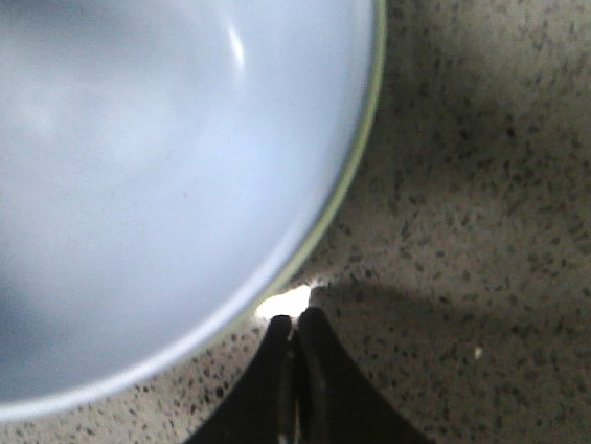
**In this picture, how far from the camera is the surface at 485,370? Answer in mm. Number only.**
134

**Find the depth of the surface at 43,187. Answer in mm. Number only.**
140

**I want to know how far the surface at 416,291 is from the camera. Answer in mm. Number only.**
138

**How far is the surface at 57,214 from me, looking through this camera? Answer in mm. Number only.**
138

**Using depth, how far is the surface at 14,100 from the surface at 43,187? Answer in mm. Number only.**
26

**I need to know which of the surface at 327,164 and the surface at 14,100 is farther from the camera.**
surface at 14,100

